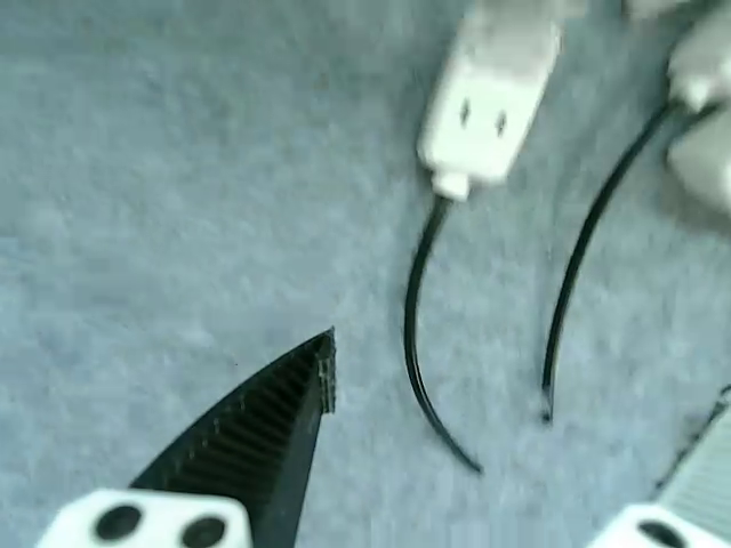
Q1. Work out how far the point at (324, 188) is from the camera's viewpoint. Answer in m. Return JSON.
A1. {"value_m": 0.174}

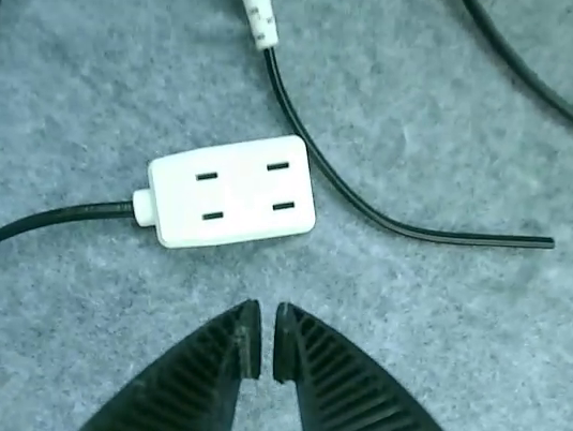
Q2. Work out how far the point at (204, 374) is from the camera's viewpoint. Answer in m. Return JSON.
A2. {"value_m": 0.099}

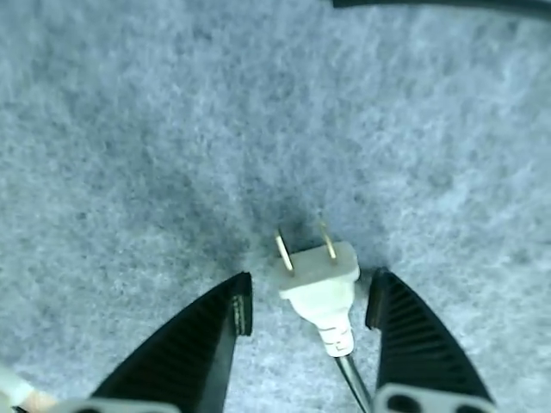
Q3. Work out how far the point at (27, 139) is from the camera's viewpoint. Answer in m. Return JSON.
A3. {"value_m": 0.107}

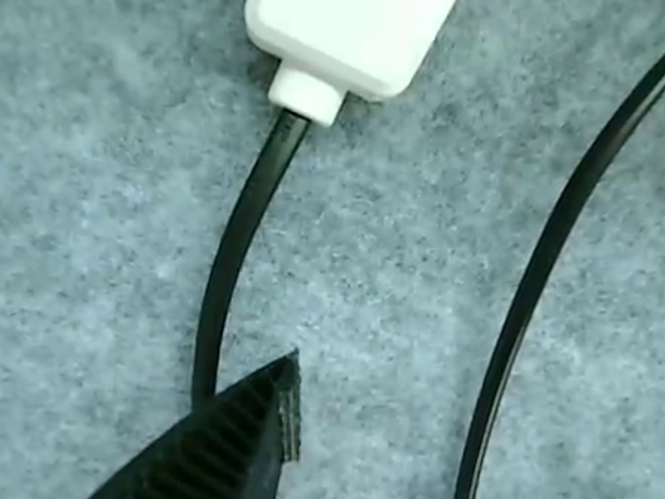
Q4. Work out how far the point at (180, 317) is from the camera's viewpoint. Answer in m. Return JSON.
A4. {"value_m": 0.127}

